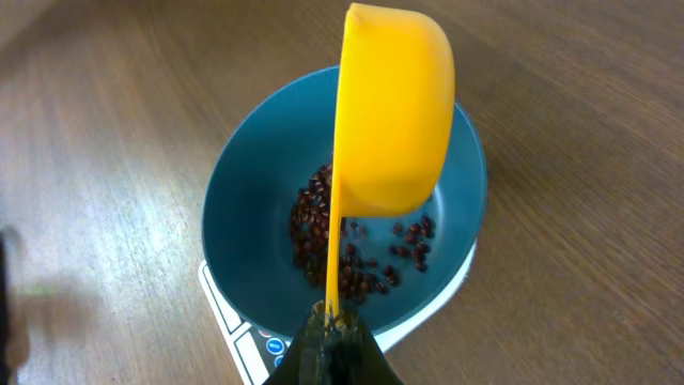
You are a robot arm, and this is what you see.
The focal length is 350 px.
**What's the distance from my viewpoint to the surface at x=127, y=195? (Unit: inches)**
15.9

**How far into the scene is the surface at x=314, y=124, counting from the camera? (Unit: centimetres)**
26.0

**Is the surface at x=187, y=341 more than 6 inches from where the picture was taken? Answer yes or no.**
yes

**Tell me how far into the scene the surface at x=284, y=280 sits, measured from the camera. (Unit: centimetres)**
24.2

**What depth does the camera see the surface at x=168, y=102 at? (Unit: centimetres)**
44.7

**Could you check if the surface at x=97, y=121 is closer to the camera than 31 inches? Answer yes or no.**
yes

